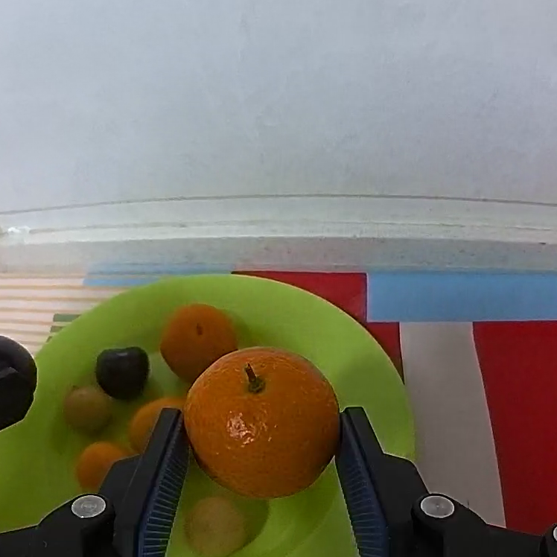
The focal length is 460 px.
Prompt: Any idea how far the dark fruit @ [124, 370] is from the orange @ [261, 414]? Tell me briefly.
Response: Roughly 0.148 metres in a straight line.

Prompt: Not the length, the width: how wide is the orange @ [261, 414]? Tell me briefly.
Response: The orange @ [261, 414]: about 0.038 metres.

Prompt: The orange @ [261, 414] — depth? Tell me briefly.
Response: I'd say 0.103 metres.

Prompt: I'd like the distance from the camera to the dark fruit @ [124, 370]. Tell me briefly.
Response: I'd estimate 0.233 metres.

